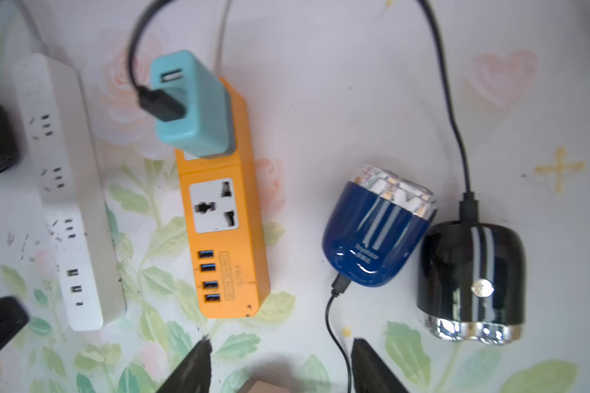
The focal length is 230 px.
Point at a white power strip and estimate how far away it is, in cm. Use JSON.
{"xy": [55, 122], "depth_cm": 19.7}
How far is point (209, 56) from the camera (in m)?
0.19
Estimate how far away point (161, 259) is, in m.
0.22
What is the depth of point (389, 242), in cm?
14.3
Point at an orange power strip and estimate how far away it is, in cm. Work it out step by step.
Position in the image: (228, 252)
Opposite edges: (183, 204), (257, 194)
Size in the image = √((257 − 183)² + (204 − 194)²) = 75 px
Actual size ≈ 5.5 cm
Distance from the camera = focal length × actual size ÷ size in the image = 230 × 5.5 ÷ 75 = 16.9 cm
